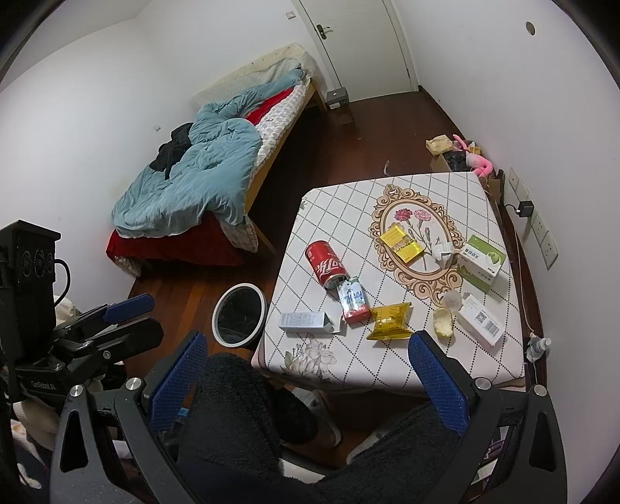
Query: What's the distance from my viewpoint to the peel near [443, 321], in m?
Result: The depth is 0.385 m.
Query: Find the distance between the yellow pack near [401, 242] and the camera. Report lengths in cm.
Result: Roughly 51.2 cm from the viewpoint.
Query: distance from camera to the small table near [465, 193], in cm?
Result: 52.0 cm or so.
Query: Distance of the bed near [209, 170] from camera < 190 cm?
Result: Yes.
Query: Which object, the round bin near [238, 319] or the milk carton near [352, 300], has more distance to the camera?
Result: That would be the round bin.
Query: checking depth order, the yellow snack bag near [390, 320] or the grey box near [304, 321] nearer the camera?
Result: Looks like the yellow snack bag.
